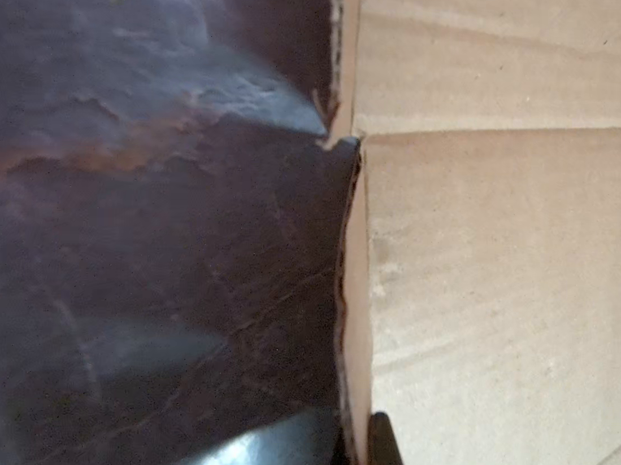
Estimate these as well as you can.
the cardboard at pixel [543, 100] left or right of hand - Right.
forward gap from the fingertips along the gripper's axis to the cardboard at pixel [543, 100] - 7.5 centimetres.
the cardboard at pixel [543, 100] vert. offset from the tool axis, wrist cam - 6.3 centimetres up.
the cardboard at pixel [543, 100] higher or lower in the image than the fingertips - Higher.
